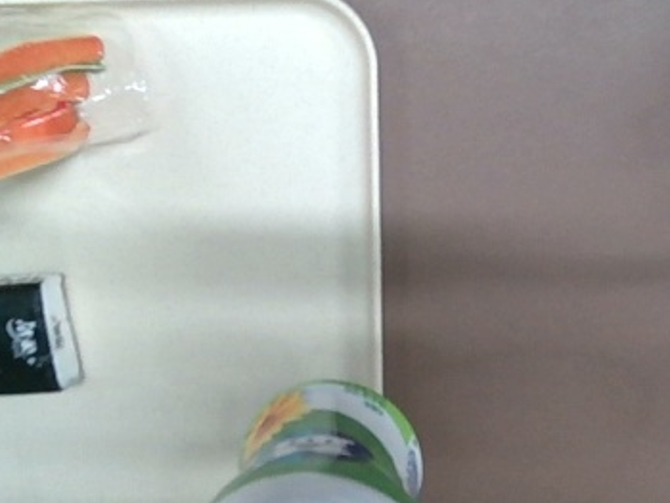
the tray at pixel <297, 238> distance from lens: 35.0 cm.
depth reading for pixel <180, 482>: 38.2 cm.
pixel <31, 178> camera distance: 35.5 cm.
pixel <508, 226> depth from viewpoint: 34.4 cm.
